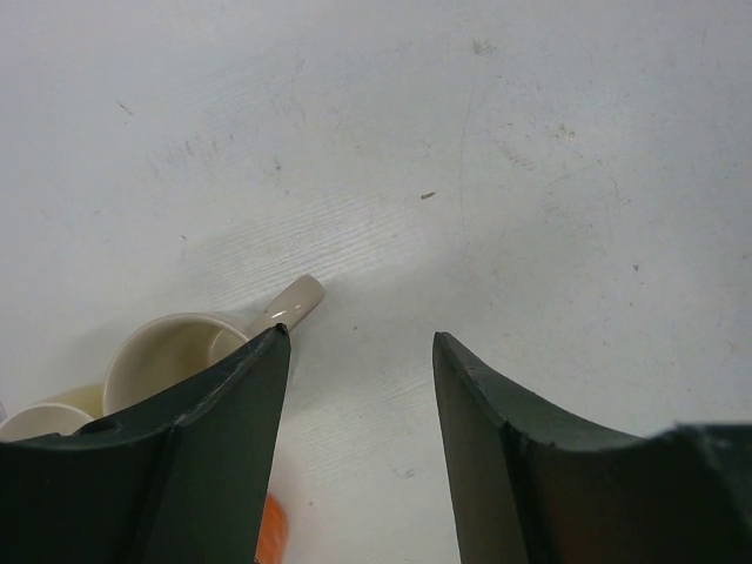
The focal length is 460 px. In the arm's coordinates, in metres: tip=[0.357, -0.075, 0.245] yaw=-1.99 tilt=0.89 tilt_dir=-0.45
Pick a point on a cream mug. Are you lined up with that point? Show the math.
Cream mug: pixel (173, 347)
Spot straight below the gripper: (363, 309)
Offset right in the image: about -0.115 m
Offset up in the image: about -0.019 m
Image right, in the arm's axes = (cos(yaw), sin(yaw)) = (cos(-1.99), sin(-1.99)) = (-0.407, -0.913)
Image up, in the arm's axes = (-sin(yaw), cos(yaw)) = (0.913, -0.407)
Move = offset right * image right + offset up * image up = -0.115 * (-0.407, -0.913) + (-0.019) * (0.913, -0.407) = (0.029, 0.113) m
New position = tip + move = (0.357, -0.075) + (0.029, 0.113) = (0.386, 0.038) m
Length of the move = sqrt(0.029^2 + 0.113^2) = 0.117 m
Lined up (within 0.02 m)? 0.117 >= 0.02, so no
